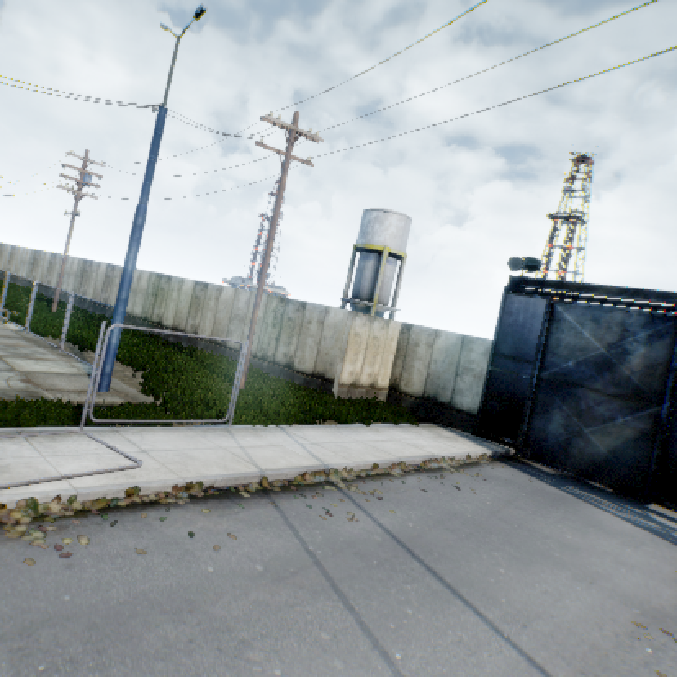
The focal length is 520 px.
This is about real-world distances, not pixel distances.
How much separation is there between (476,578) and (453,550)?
2.90 feet

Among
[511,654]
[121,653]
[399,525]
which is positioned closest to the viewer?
[121,653]

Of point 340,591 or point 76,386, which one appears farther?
point 76,386

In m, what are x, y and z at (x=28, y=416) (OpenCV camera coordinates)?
(-6.15, 1.53, 9.97)

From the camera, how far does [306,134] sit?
57.1 feet

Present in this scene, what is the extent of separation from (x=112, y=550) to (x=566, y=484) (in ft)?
45.6

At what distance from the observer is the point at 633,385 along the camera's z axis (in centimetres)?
1737

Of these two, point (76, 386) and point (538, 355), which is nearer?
point (76, 386)

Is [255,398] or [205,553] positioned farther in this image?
[255,398]

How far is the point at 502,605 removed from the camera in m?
7.79

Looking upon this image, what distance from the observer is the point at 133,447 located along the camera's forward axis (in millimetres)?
9890

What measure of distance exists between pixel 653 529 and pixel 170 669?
12892mm

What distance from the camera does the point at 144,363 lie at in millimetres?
18619

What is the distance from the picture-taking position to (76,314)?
30505 mm

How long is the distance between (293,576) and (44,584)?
3.01 m

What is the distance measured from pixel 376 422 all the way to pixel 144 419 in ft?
31.6

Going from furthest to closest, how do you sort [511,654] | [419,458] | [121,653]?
[419,458], [511,654], [121,653]

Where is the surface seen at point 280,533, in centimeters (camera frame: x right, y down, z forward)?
(-93, 300, 825)

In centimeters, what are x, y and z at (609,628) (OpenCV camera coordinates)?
(370, 400, 794)

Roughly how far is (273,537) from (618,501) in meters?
12.0

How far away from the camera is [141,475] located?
28.4 ft

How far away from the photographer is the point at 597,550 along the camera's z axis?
11.2 meters

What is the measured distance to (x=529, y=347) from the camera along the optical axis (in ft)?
63.6
